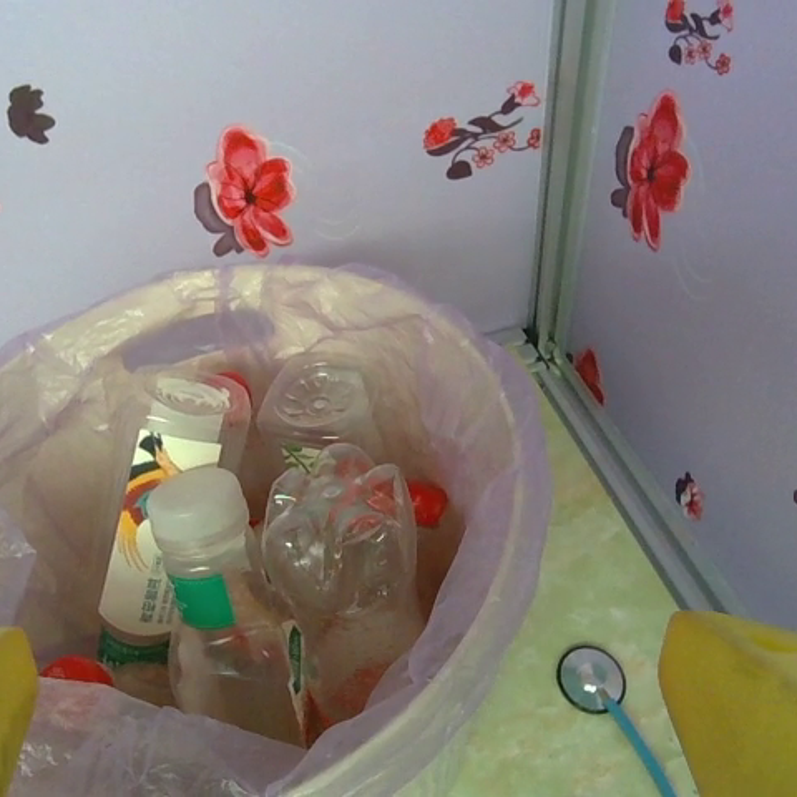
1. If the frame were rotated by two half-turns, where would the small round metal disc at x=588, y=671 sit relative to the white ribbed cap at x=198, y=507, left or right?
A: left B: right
B: right
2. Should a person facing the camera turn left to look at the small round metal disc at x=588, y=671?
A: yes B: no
A: yes
